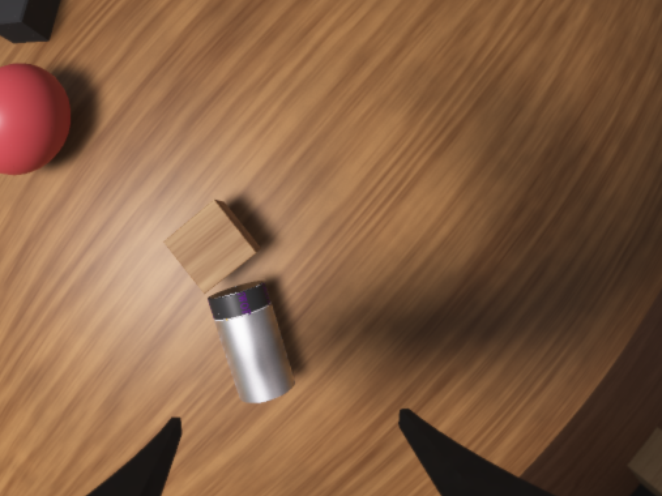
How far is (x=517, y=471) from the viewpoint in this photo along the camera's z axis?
27.4 cm

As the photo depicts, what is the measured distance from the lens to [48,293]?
9.13 inches

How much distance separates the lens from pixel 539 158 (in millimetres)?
258

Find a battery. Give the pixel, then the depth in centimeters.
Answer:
(252,342), 21.4 centimeters

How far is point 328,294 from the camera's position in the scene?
250 mm

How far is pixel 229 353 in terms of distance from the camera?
21.8cm

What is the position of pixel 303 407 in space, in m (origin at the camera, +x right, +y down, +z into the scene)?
(-0.015, 0.099, 0.253)

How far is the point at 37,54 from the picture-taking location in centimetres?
21.9

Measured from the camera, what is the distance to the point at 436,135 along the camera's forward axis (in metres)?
0.250

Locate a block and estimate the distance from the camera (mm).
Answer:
(212, 244), 208 mm

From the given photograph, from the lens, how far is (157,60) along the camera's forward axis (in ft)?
0.753

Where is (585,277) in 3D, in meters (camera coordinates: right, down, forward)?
(0.180, 0.019, 0.267)

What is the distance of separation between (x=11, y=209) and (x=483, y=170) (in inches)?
12.02

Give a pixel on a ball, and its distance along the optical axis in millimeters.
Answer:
(16, 119), 168 millimeters
